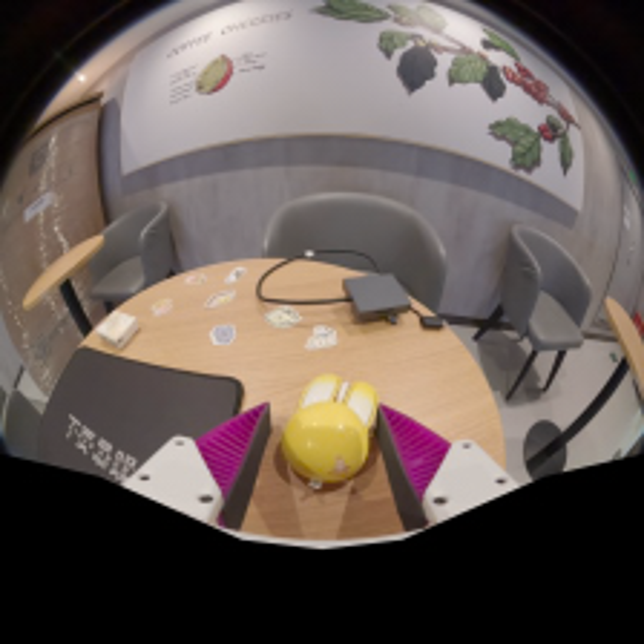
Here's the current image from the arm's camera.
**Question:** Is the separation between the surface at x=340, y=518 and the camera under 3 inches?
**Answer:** No

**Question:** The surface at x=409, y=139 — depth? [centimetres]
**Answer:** Roughly 85.7 centimetres

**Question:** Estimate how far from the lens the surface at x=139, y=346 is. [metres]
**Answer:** Roughly 0.259 metres

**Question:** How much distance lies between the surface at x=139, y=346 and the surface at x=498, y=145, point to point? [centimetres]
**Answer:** Roughly 148.0 centimetres

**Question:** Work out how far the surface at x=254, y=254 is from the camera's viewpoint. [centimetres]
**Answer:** Roughly 143.2 centimetres

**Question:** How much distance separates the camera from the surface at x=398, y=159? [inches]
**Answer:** Roughly 37.7 inches

